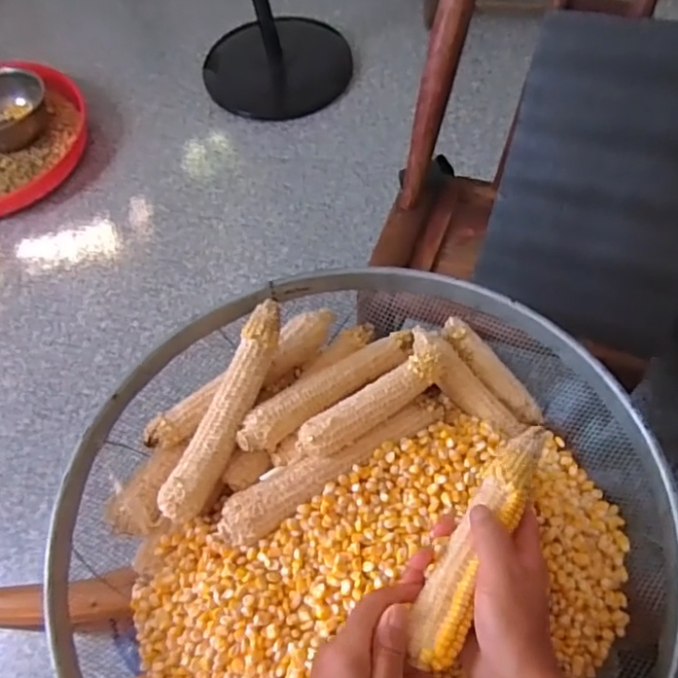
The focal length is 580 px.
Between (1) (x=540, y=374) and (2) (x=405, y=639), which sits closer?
(2) (x=405, y=639)

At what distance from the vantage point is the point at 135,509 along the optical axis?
468mm

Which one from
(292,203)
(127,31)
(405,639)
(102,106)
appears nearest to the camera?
(405,639)

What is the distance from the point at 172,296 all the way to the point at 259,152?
1.367ft

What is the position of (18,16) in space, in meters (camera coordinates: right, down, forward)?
(-0.864, -0.864, 1.737)

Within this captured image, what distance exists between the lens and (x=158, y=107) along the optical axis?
4.878 feet

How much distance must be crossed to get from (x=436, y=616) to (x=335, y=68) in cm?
139.4

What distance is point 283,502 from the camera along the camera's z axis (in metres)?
0.489

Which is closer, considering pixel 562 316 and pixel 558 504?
pixel 558 504

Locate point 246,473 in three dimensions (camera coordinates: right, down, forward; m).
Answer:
(-0.083, 0.123, 0.519)

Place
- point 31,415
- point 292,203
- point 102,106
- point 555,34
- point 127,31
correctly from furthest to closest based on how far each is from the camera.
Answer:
point 127,31 → point 102,106 → point 292,203 → point 31,415 → point 555,34

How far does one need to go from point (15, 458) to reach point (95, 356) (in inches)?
8.98

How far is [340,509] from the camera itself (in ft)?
1.604

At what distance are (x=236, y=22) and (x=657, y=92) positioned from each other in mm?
1308

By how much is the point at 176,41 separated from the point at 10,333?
3.030 feet

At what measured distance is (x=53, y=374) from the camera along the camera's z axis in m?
1.111

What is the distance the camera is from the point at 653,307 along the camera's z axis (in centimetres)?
66.5

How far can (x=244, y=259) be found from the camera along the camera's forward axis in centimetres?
122.8

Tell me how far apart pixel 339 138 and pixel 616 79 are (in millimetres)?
804

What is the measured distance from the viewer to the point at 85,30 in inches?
66.49

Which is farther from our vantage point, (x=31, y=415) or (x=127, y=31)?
(x=127, y=31)

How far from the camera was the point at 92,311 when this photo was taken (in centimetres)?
118.5

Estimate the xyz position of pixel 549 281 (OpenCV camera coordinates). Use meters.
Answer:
(0.263, -0.069, 0.721)
